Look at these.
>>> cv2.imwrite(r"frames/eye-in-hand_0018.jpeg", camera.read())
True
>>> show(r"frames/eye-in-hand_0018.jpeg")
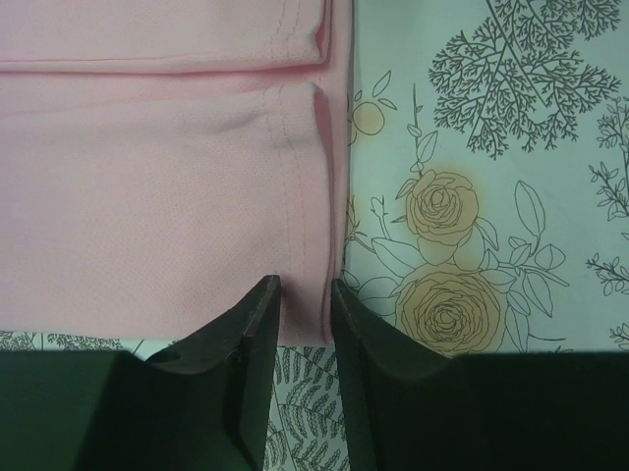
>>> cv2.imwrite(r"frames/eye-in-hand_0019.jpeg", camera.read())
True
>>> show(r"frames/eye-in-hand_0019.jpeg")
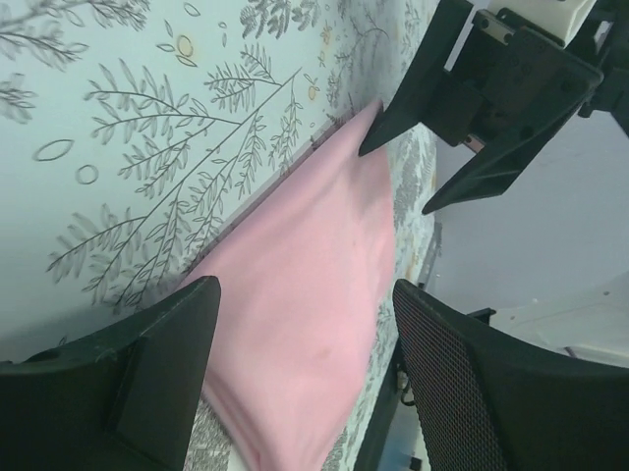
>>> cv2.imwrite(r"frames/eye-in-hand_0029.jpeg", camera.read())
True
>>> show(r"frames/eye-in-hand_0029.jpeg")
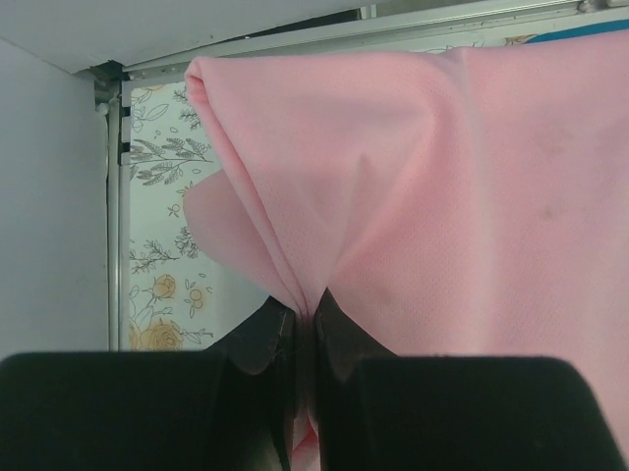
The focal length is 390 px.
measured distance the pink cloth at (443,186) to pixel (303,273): 3.9 inches
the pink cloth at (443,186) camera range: 7.3 inches
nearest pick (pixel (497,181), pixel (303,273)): pixel (303,273)
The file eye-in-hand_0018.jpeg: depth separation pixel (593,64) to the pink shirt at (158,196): 1.3 inches
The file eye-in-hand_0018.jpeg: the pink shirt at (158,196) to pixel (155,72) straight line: 2.0 inches
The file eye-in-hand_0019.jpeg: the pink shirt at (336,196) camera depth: 9.8 inches
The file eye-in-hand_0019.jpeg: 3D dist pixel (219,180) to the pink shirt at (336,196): 3.9 inches
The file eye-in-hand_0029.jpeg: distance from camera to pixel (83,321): 11.9 inches
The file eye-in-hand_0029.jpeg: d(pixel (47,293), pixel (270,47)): 9.4 inches
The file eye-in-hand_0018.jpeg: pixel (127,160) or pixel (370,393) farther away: pixel (127,160)
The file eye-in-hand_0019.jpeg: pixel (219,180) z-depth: 6.6 inches
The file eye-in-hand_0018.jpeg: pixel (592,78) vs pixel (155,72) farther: pixel (155,72)
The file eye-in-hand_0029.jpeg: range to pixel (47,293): 10.8 inches
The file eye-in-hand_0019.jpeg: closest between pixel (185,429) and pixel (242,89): pixel (185,429)
